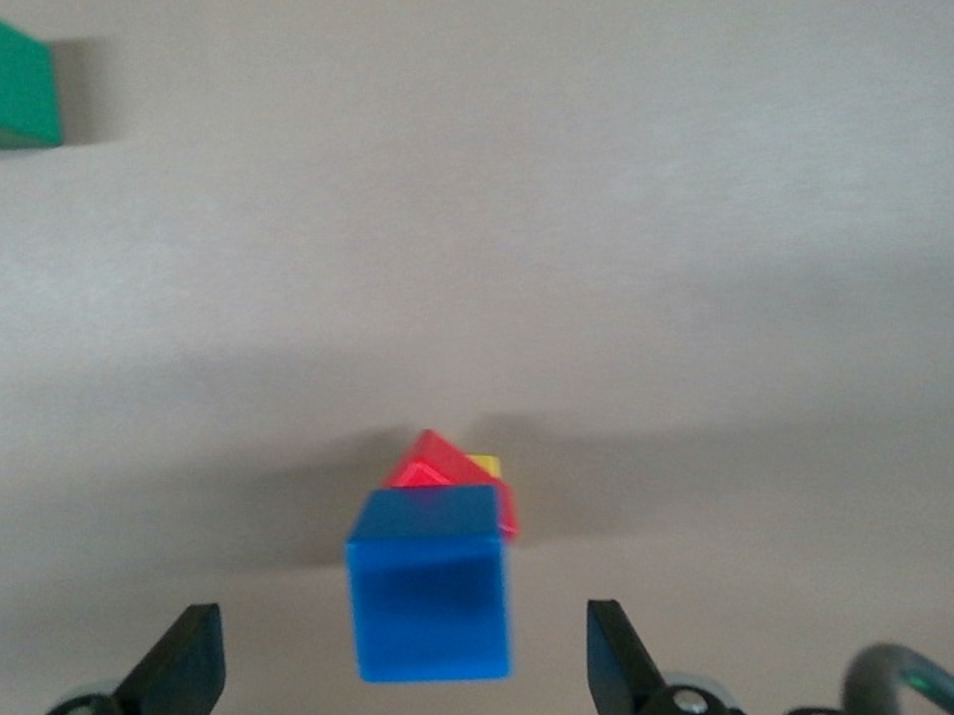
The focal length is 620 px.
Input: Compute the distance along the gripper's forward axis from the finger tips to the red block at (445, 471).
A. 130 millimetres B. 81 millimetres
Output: B
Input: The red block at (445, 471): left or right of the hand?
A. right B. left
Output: A
